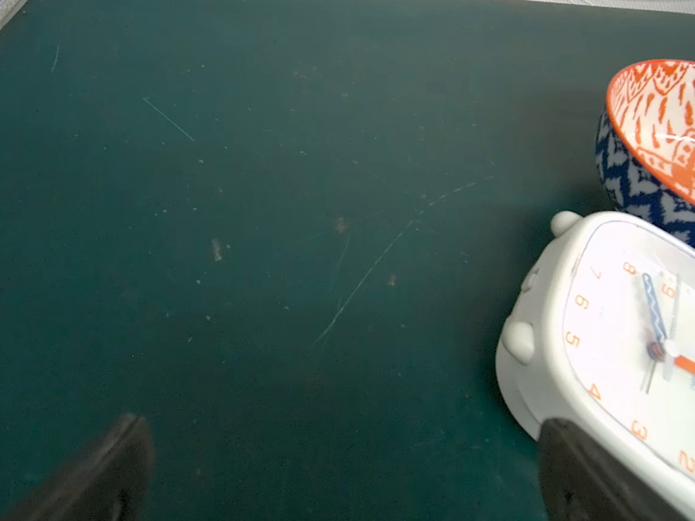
How far are you from the alarm? Measure from the fingertips. I need it in cm.
Answer:
Approx. 12.2 centimetres
